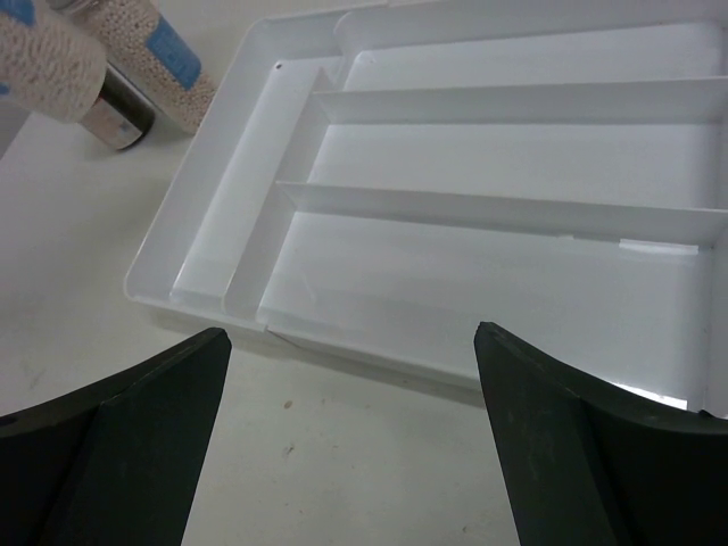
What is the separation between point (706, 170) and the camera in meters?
0.243

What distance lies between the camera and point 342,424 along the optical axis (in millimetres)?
262

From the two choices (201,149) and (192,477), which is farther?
(201,149)

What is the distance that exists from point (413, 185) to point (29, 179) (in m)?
0.480

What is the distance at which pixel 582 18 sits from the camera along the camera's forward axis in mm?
302

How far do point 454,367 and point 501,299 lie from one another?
0.164 ft

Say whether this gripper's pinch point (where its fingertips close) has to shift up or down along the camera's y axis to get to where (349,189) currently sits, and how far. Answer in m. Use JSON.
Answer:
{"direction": "up", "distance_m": 0.077}

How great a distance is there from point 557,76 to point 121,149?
42.5 centimetres

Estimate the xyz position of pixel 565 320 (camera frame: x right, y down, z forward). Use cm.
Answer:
(10.7, 2.3, 23.9)

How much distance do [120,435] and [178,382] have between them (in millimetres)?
26

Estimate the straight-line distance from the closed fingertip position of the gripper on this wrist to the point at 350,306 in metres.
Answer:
0.139

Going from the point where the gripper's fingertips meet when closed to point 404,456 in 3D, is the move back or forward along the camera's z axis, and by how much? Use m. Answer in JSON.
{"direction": "forward", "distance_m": 0.093}

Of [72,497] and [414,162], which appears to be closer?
[72,497]

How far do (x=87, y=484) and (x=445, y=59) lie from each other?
35.5 centimetres

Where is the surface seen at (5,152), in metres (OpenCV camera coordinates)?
(-0.467, -0.160, 0.572)

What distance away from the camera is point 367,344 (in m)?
0.274

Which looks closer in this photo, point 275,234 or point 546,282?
point 546,282

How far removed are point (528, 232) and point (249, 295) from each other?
0.183 m

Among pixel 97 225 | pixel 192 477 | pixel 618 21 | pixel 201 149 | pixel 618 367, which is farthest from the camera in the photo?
pixel 97 225

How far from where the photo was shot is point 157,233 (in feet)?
1.101

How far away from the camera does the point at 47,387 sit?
36.7 cm

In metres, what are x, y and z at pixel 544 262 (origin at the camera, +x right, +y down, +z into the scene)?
(0.102, -0.008, 0.255)

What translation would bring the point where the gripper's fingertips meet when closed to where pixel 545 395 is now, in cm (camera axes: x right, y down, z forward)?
(4.2, 0.5, -5.8)

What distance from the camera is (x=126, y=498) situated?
0.086 meters

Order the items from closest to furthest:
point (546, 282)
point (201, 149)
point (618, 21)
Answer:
point (546, 282) < point (618, 21) < point (201, 149)

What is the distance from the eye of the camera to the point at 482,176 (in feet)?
0.959

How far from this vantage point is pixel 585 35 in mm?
307
